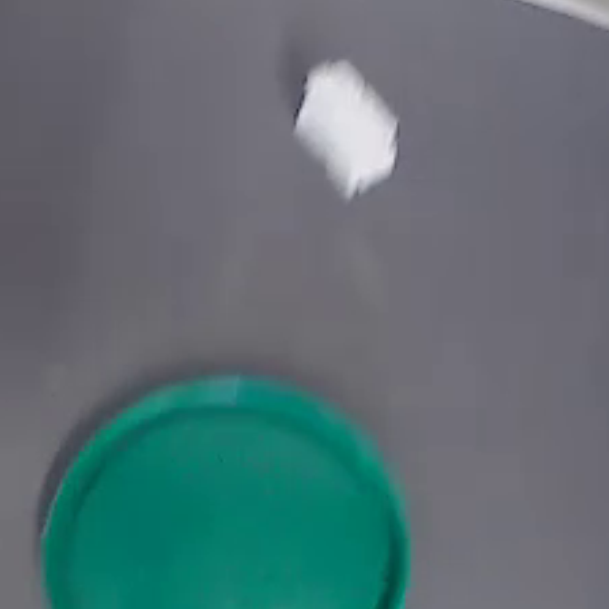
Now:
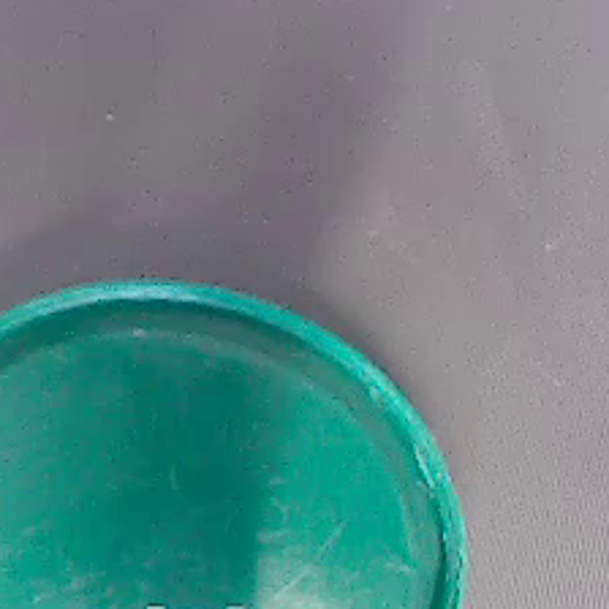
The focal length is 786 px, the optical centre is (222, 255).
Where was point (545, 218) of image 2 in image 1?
[408, 301]
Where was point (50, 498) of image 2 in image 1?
[155, 514]
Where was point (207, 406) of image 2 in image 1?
[236, 442]
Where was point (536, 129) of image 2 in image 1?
[394, 250]
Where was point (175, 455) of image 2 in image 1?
[223, 473]
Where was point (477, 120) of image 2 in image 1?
[356, 255]
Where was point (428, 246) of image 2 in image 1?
[340, 332]
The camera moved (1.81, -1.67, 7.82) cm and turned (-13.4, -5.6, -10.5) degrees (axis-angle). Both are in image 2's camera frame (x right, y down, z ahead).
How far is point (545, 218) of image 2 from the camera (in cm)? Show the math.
Same point in image 1: (408, 301)
Lens distortion: too large to triangulate
Estimated depth ≈ 10.6 cm
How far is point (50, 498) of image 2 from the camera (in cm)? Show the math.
Same point in image 1: (155, 514)
Lens distortion: too large to triangulate
Estimated depth ≈ 9.8 cm
